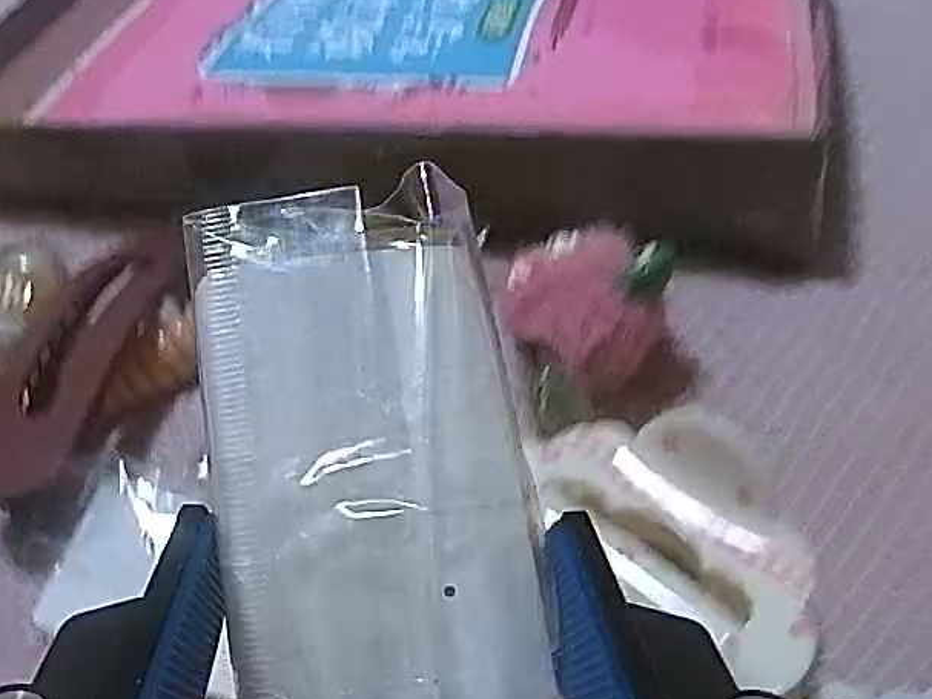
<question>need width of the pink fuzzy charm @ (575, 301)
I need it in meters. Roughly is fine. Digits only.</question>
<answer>0.04</answer>
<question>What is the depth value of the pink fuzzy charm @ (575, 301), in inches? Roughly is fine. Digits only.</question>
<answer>8</answer>
